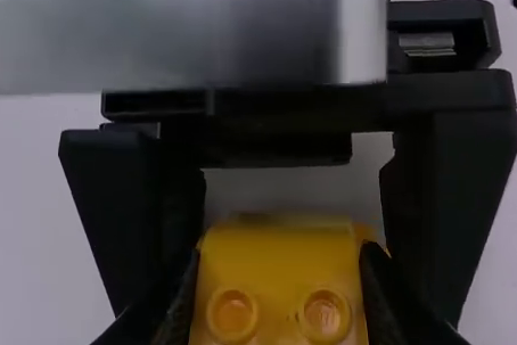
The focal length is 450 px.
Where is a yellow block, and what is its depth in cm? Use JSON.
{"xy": [257, 274], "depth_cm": 7.7}
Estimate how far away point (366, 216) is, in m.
0.164
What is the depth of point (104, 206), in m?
0.106
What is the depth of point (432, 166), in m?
0.099
